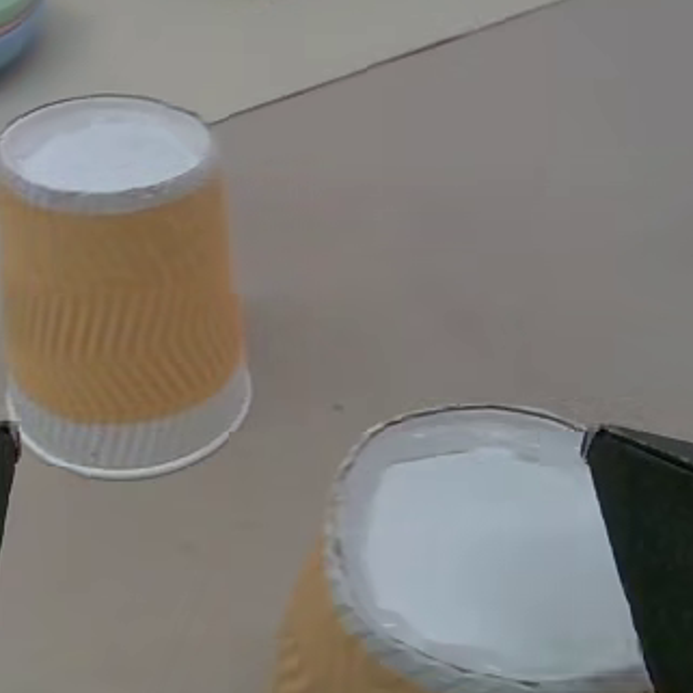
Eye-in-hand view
1. For my lab report, what is the width of the cup located at 130,385?
A: 2.3 in B: 7.9 in C: 4.3 in
A
2. How big is the cup located at 130,385 along its longest side?
A: 8.9 in B: 4.1 in
B
